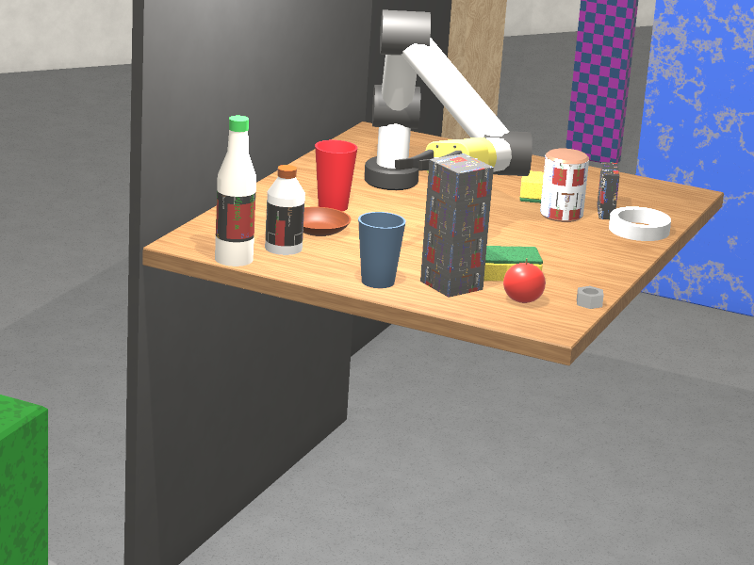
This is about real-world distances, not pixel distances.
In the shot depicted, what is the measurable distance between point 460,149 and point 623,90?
260.9cm

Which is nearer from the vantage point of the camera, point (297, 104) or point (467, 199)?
point (467, 199)

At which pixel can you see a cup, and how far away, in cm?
[335,172], 330.0 cm

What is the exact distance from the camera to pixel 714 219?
4684 millimetres

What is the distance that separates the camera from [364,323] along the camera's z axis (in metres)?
4.386

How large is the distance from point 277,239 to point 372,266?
194 mm

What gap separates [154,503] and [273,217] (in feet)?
1.873

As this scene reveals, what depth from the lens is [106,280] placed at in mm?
4693

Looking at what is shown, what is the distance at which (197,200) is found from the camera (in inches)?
128.41

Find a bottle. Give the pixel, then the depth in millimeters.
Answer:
[236, 200], 3036 millimeters

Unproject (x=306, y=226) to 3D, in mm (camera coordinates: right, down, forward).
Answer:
(-115, -92, 3251)

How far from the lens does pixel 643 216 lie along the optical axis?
3.372 meters

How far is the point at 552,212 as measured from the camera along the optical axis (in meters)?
3.352

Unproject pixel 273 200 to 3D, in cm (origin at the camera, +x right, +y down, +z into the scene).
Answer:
(-16.2, -12.9, 310.7)

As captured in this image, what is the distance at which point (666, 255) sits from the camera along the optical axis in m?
3.266

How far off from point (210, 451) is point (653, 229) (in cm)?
87.6

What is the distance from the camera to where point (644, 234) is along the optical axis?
3.291 m

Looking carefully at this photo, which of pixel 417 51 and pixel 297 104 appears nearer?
pixel 417 51

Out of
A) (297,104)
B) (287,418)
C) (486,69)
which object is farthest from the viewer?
(486,69)
